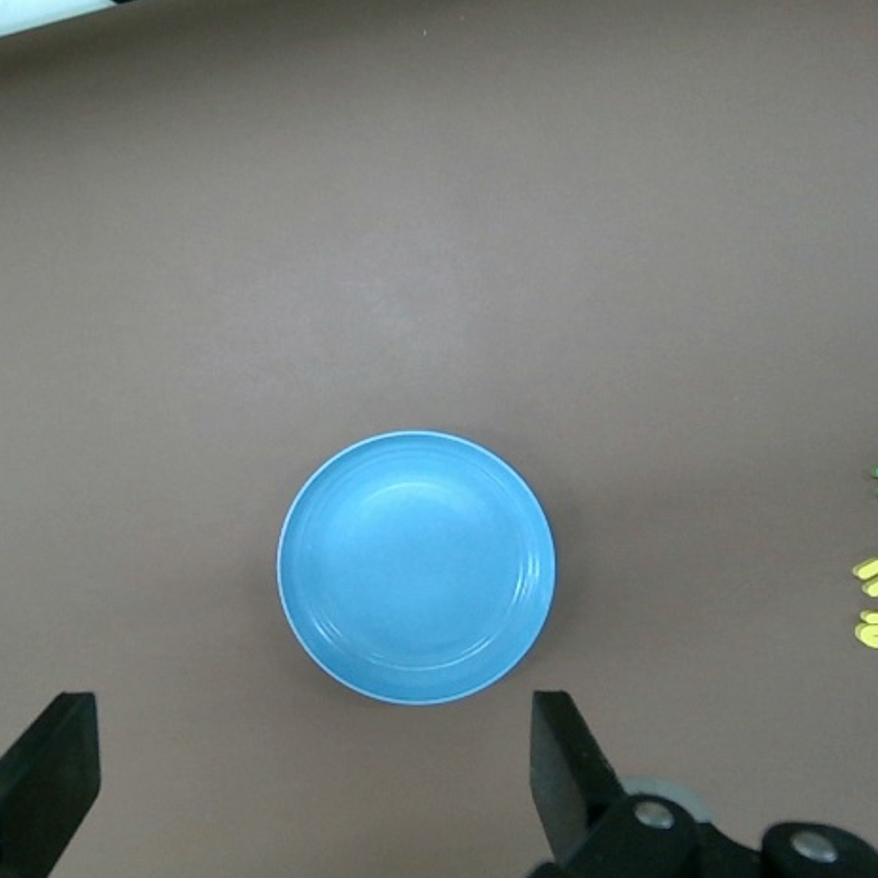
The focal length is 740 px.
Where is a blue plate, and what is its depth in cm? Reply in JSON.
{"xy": [419, 553], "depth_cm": 54.1}
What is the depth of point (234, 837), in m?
0.564
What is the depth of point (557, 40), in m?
0.527
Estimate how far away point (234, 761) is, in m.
0.561
